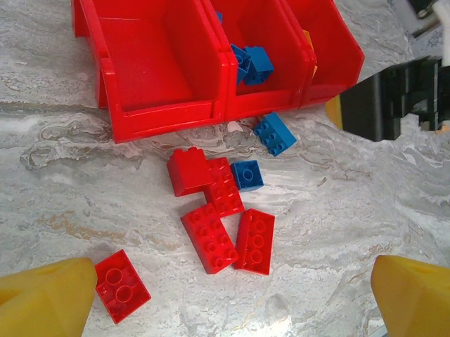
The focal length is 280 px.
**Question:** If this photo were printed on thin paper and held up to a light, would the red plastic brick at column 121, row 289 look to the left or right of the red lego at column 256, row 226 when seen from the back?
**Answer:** right

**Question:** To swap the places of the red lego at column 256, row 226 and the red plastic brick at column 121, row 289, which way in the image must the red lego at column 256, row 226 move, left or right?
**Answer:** left

